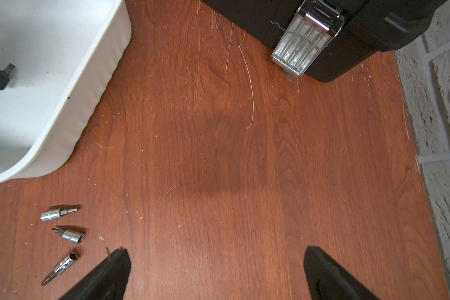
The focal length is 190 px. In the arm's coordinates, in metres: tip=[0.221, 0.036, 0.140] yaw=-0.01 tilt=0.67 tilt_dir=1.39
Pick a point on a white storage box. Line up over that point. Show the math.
White storage box: at (62, 35)
Going straight down, the gripper lands at: (205, 222)
Gap right in the image ~ -0.187 m
Gap up in the image ~ 0.215 m
Image right, in the arm's axes = (cos(yaw), sin(yaw)) = (cos(-0.01), sin(-0.01)) = (1.000, -0.010)
Image up, in the arm's axes = (-sin(yaw), cos(yaw)) = (0.010, 1.000)
Move = gap right * image right + gap up * image up = -0.187 * (1.000, -0.010) + 0.215 * (0.010, 1.000) = (-0.185, 0.217) m
New position = tip + move = (0.221, 0.036) + (-0.185, 0.217) = (0.036, 0.253) m
Distance to move = sqrt((-0.185)**2 + 0.217**2) = 0.285 m
Lined up before moving (within 0.02 m)? 0.285 >= 0.02, so no
